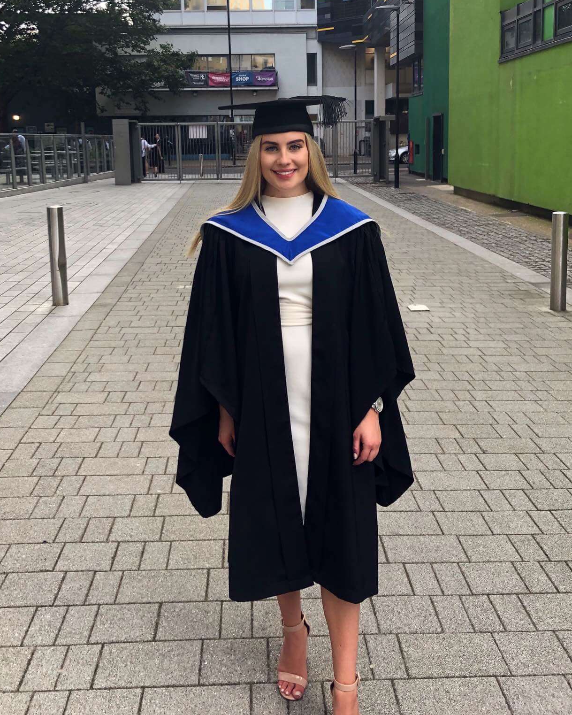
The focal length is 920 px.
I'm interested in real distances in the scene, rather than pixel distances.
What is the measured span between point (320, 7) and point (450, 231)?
52.8 metres

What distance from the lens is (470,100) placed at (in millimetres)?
22161

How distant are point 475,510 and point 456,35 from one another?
2145 centimetres

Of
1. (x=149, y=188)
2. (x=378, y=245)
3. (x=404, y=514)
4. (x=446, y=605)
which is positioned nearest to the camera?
(x=378, y=245)

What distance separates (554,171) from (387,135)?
13566mm

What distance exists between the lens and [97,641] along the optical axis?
3.15m

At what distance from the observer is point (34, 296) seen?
9.70 metres

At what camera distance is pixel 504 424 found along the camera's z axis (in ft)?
18.0

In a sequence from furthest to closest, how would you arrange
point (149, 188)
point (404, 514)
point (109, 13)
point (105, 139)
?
point (109, 13)
point (105, 139)
point (149, 188)
point (404, 514)

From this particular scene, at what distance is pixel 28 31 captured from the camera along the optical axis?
4833cm

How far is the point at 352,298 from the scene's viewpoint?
2.60 metres

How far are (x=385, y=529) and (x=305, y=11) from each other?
195 feet

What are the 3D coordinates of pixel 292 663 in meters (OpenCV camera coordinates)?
(0.02, 0.95, 2.86)

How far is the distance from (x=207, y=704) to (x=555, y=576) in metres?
1.53

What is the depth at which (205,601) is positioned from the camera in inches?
135

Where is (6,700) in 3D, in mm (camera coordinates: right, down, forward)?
(-858, 1055, 2818)

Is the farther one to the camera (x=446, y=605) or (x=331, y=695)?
(x=446, y=605)

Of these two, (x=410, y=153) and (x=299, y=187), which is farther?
(x=410, y=153)

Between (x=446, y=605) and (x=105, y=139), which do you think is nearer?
(x=446, y=605)

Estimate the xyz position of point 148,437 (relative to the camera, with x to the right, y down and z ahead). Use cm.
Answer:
(-79, 46, 528)

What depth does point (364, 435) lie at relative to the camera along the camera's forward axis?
262 cm

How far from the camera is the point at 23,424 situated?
18.1ft

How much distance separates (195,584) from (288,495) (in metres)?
1.07
